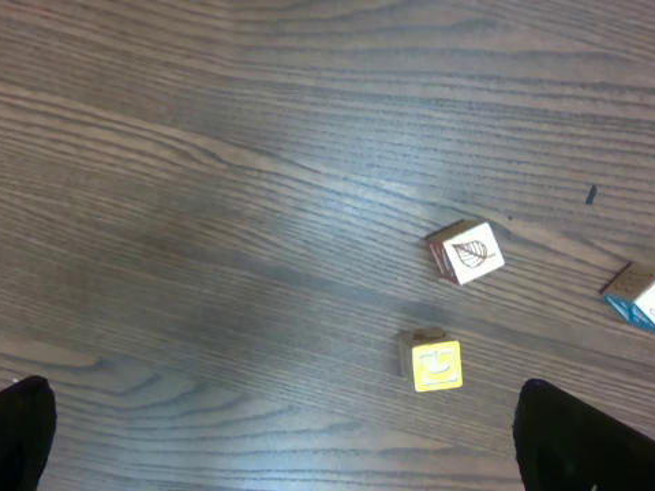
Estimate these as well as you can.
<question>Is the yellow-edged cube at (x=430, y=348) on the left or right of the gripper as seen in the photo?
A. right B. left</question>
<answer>A</answer>
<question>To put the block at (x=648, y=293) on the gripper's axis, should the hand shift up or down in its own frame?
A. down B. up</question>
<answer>A</answer>
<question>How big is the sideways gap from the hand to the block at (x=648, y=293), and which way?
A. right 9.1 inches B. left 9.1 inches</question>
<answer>A</answer>
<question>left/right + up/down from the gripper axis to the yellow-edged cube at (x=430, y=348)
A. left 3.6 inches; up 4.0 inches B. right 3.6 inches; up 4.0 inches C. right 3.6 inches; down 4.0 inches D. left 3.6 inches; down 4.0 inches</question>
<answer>C</answer>
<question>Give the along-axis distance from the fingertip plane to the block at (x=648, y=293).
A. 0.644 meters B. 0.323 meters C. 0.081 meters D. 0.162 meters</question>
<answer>D</answer>
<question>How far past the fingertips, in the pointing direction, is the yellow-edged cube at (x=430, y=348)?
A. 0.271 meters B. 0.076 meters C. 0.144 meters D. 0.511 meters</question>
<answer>C</answer>
